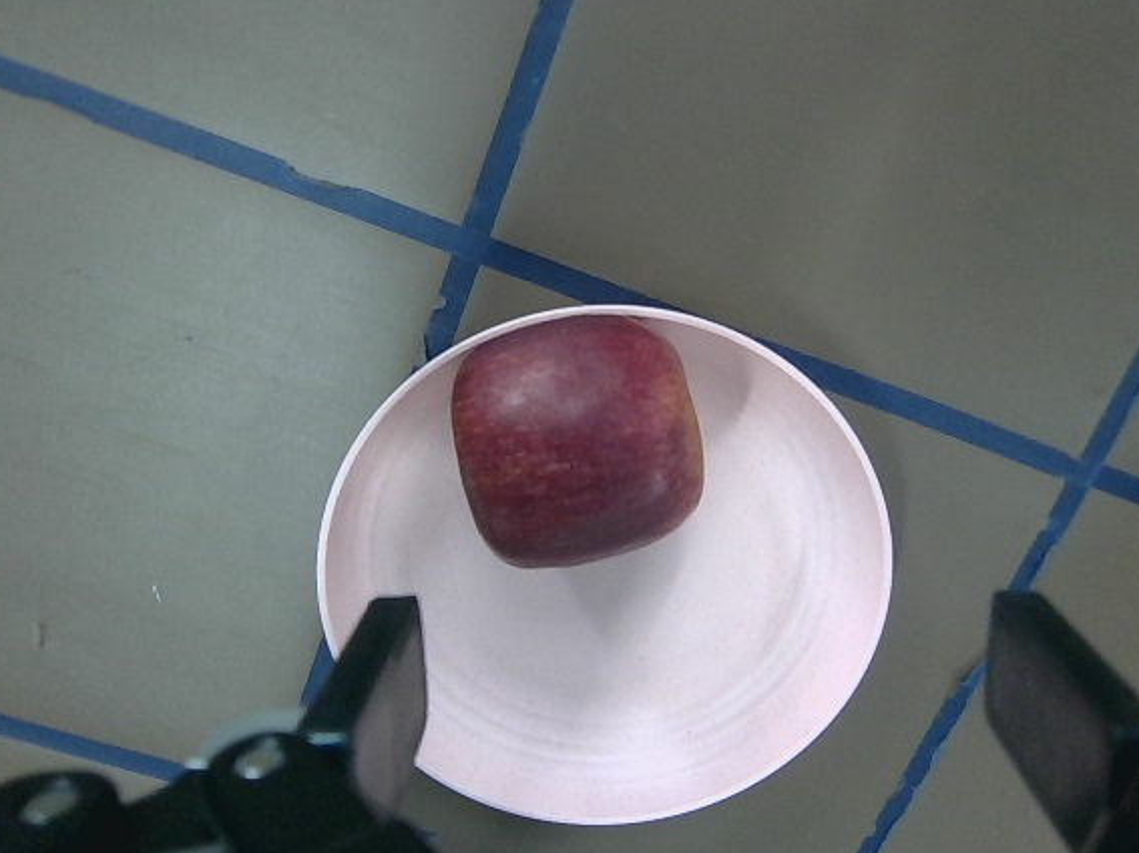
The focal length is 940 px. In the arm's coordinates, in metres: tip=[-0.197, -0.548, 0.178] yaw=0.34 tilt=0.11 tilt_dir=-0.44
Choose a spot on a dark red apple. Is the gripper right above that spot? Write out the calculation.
Dark red apple: at (571, 408)
Going straight down, the gripper lands at: (656, 428)
Error right in the picture ≈ -0.023 m
Error up in the picture ≈ 0.006 m
Picture right, in the arm's axes = (cos(yaw), sin(yaw)) = (cos(0.34), sin(0.34)) = (0.943, 0.333)
Picture up, in the arm's axes = (-sin(yaw), cos(yaw)) = (-0.333, 0.943)
Move = error right × picture right + error up × picture up = -0.023 × (0.943, 0.333) + 0.006 × (-0.333, 0.943) = (-0.024, -0.002) m
New position = tip + move = (-0.197, -0.548) + (-0.024, -0.002) = (-0.221, -0.550) m
Length of the move = √((-0.024)² + (-0.002)²) = 0.024 m
Lined up (within 0.02 m)? 0.024 ≥ 0.02, so no
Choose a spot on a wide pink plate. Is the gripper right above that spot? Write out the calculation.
Wide pink plate: at (633, 685)
Going straight down, the gripper lands at: (656, 428)
Error right in the picture ≈ -0.005 m
Error up in the picture ≈ -0.129 m
Picture right, in the arm's axes = (cos(yaw), sin(yaw)) = (cos(0.34), sin(0.34)) = (0.943, 0.333)
Picture up, in the arm's axes = (-sin(yaw), cos(yaw)) = (-0.333, 0.943)
Move = error right × picture right + error up × picture up = -0.005 × (0.943, 0.333) + (-0.129) × (-0.333, 0.943) = (0.038, -0.123) m
New position = tip + move = (-0.197, -0.548) + (0.038, -0.123) = (-0.159, -0.671) m
Length of the move = √(0.038² + (-0.123)²) = 0.129 m
Lined up (within 0.02 m)? 0.129 ≥ 0.02, so no
